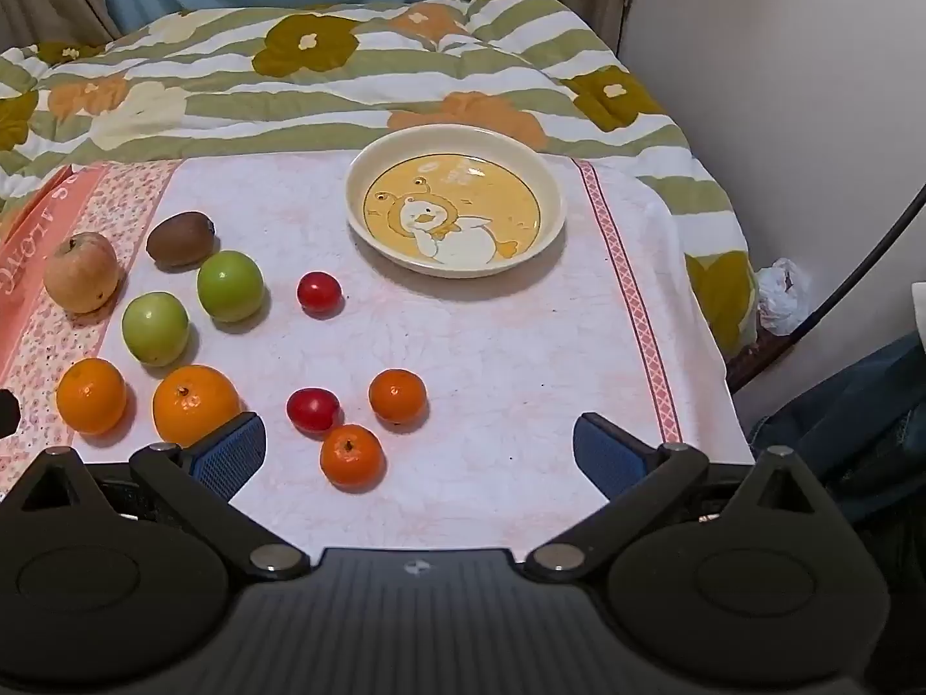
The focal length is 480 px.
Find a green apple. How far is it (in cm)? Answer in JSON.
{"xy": [154, 323], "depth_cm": 31.5}
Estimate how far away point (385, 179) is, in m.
0.46
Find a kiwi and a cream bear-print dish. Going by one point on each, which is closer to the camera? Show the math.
Kiwi: at (183, 238), depth ≈ 38.4 cm
Cream bear-print dish: at (474, 209), depth ≈ 43.9 cm
Compare the depths: 38.4 < 43.9
Closer to the camera: kiwi
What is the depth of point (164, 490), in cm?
7.0
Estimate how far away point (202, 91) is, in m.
0.92
